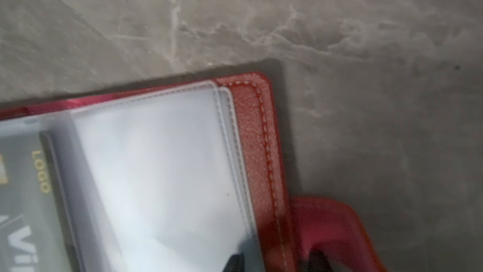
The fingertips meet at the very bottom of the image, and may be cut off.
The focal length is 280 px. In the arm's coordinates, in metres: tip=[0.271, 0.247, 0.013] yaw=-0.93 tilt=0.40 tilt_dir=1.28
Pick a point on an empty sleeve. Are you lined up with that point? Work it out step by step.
Empty sleeve: at (170, 193)
Where the gripper would land: (272, 263)
Offset right in the picture ≈ -0.037 m
Offset up in the picture ≈ 0.021 m
Picture right, in the arm's axes = (cos(yaw), sin(yaw)) = (cos(-0.93), sin(-0.93)) = (0.598, -0.802)
Picture up, in the arm's axes = (-sin(yaw), cos(yaw)) = (0.802, 0.598)
Move = offset right × picture right + offset up × picture up = -0.037 × (0.598, -0.802) + 0.021 × (0.802, 0.598) = (-0.005, 0.042) m
New position = tip + move = (0.271, 0.247) + (-0.005, 0.042) = (0.266, 0.289) m
Distance to move = √((-0.005)² + 0.042²) = 0.042 m
Lined up (within 0.02 m)? 0.042 ≥ 0.02, so no
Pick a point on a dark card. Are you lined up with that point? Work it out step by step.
Dark card: at (20, 241)
Where the gripper would land: (272, 263)
Offset right in the picture ≈ -0.097 m
Offset up in the picture ≈ 0.001 m
Picture right, in the arm's axes = (cos(yaw), sin(yaw)) = (cos(-0.93), sin(-0.93)) = (0.598, -0.802)
Picture up, in the arm's axes = (-sin(yaw), cos(yaw)) = (0.802, 0.598)
Move = offset right × picture right + offset up × picture up = -0.097 × (0.598, -0.802) + 0.001 × (0.802, 0.598) = (-0.057, 0.078) m
New position = tip + move = (0.271, 0.247) + (-0.057, 0.078) = (0.214, 0.325) m
Distance to move = √((-0.057)² + 0.078²) = 0.097 m
Lined up (within 0.02 m)? 0.097 ≥ 0.02, so no
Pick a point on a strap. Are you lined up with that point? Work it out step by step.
Strap: at (352, 223)
Where the gripper would land: (272, 263)
Offset right in the picture ≈ 0.026 m
Offset up in the picture ≈ 0.017 m
Picture right, in the arm's axes = (cos(yaw), sin(yaw)) = (cos(-0.93), sin(-0.93)) = (0.598, -0.802)
Picture up, in the arm's axes = (-sin(yaw), cos(yaw)) = (0.802, 0.598)
Move = offset right × picture right + offset up × picture up = 0.026 × (0.598, -0.802) + 0.017 × (0.802, 0.598) = (0.029, -0.011) m
New position = tip + move = (0.271, 0.247) + (0.029, -0.011) = (0.300, 0.236) m
Distance to move = √(0.029² + (-0.011)²) = 0.031 m
Lined up (within 0.02 m)? 0.031 ≥ 0.02, so no
